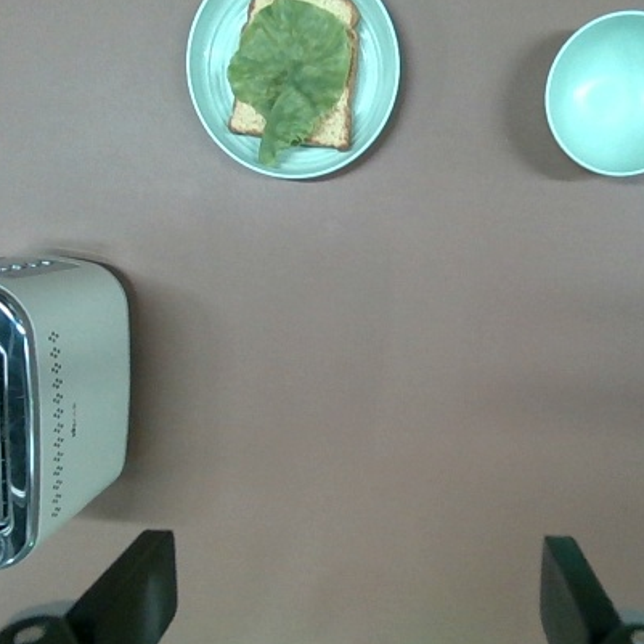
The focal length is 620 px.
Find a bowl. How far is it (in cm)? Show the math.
Location: (627, 82)
Edge pixels: (625, 12), (625, 175)
Size in the image = 175 - 12 = 163 px
Physical size ~ 13.6 cm
Depth = focal length * physical size / size in the image = 620 * 13.6 / 163 = 51.7 cm
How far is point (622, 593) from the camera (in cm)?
68.0
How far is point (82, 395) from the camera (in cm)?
55.8
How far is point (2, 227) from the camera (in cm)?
64.2
